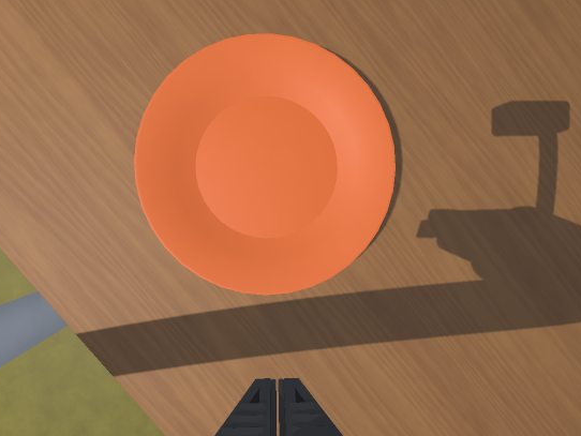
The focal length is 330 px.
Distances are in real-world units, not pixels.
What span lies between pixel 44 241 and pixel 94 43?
0.709ft

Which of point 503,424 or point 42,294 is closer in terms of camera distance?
point 42,294

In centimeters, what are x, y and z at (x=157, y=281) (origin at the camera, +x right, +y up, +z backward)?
(-14.4, -6.8, -34.7)

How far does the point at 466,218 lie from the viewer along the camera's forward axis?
1.269 feet

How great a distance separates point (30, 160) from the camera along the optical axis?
329 mm

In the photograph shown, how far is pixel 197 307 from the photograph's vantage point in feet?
1.157

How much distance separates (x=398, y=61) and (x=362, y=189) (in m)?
0.153

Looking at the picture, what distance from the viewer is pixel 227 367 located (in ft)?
1.174

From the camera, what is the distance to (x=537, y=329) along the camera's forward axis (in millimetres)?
400

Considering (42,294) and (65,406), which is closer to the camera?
(42,294)

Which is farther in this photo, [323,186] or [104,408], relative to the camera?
[104,408]

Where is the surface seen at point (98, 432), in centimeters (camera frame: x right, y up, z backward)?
(-54.8, -61.0, -91.5)

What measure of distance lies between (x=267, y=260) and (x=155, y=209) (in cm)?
12.6

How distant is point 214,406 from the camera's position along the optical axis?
0.357 m

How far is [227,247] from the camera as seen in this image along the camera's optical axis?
0.345 meters

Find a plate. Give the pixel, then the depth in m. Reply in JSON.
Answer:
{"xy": [265, 164], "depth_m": 0.354}

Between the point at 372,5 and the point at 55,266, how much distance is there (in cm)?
44.8

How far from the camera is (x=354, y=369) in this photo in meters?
0.375
